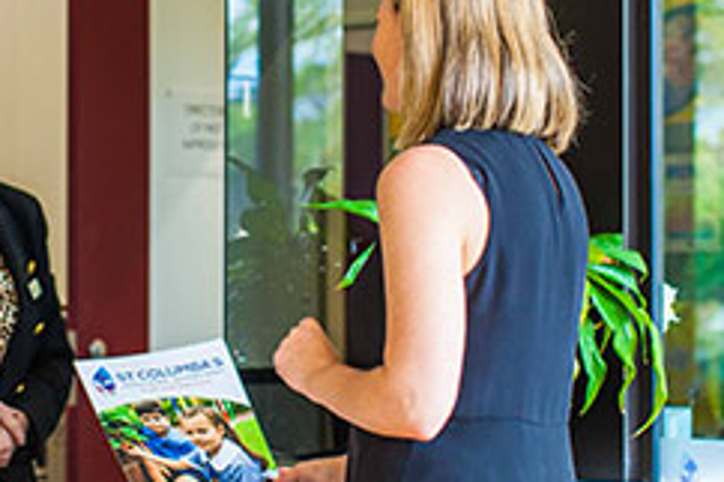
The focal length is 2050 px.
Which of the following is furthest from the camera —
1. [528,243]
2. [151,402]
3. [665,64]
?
[665,64]

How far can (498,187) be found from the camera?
8.07 feet

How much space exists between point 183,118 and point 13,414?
2.09m

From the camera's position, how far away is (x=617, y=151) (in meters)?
3.68

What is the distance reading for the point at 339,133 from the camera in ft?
12.9

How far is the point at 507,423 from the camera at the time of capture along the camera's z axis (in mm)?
2492

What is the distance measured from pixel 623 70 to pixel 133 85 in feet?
6.76

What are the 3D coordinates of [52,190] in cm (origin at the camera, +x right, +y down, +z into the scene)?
(-82, -13, 540)

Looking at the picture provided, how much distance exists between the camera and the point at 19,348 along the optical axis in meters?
3.68

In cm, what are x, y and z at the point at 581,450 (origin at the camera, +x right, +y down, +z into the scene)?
(39, 37, 372)

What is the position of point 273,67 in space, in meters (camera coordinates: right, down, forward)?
(-0.16, -0.32, 3.83)

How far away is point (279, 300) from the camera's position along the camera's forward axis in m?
3.76

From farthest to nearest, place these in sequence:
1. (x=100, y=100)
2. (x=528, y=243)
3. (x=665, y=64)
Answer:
(x=100, y=100) > (x=665, y=64) > (x=528, y=243)

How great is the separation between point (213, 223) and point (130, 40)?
55cm

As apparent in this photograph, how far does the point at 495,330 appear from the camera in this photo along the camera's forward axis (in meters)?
2.47

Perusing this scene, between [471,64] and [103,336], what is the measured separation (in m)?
2.98

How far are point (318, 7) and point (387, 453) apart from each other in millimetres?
1527

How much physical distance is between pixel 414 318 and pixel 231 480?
0.79 meters

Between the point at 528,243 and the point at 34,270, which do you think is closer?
the point at 528,243

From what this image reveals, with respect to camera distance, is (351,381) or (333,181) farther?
(333,181)

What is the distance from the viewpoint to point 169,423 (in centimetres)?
296

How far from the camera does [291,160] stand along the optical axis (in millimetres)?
3840
